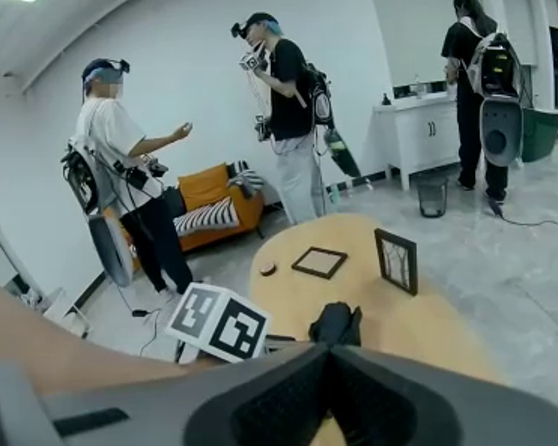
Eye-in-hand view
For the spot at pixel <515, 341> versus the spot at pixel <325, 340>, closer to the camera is the spot at pixel <325, 340>.
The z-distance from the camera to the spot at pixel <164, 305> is 165.9 centimetres.
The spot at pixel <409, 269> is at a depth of 42.0 centimetres.
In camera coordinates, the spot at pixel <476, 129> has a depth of 118.5 centimetres.
